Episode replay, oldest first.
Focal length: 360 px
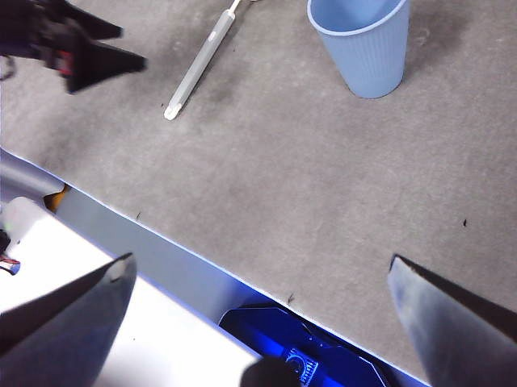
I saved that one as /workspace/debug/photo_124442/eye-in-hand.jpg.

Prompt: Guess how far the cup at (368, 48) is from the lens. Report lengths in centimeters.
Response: 29.7 cm

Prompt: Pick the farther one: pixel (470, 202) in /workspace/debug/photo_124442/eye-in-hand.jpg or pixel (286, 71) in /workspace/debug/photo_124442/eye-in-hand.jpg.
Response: pixel (286, 71) in /workspace/debug/photo_124442/eye-in-hand.jpg

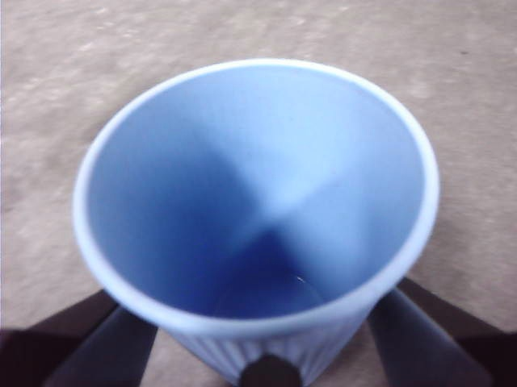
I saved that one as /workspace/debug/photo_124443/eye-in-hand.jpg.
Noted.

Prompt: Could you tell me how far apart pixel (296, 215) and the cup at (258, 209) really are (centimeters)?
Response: 1.5 cm

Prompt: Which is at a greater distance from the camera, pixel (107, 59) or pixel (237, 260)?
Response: pixel (107, 59)

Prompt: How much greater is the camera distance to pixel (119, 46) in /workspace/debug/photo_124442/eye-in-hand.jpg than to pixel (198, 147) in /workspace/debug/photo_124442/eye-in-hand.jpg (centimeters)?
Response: 14.3 cm

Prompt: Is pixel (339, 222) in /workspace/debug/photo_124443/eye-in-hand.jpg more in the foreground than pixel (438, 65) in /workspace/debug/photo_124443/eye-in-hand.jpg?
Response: yes

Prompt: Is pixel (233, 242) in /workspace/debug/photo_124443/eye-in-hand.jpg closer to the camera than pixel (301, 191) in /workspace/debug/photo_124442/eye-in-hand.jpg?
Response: yes

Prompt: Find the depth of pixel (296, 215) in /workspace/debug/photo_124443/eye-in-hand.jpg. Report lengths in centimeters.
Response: 14.0 cm

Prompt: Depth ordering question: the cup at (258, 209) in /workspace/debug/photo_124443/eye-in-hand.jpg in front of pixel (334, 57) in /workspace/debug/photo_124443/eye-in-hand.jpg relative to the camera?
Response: yes

